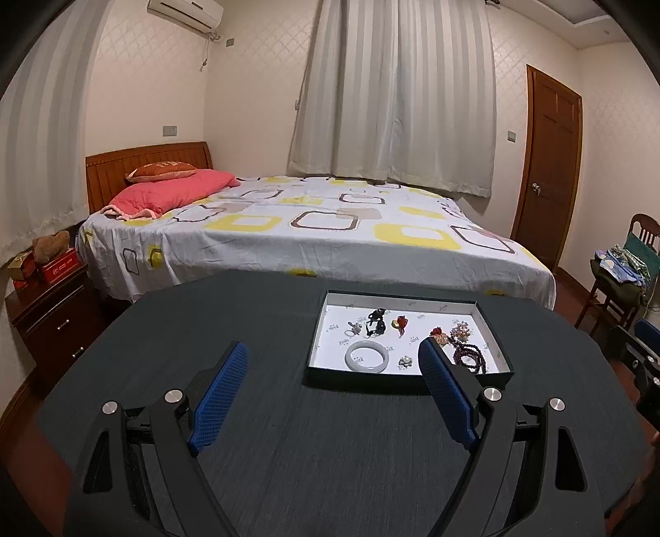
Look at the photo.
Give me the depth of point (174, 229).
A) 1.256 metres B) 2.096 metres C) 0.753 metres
C)
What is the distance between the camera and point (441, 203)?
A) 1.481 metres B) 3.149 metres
A)
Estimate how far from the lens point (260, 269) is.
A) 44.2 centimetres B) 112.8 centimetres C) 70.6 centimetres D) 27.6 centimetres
C)
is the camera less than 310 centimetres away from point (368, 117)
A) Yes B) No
A)
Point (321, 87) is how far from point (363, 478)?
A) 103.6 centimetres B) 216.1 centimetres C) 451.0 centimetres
B)
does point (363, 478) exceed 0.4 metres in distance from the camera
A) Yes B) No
B)
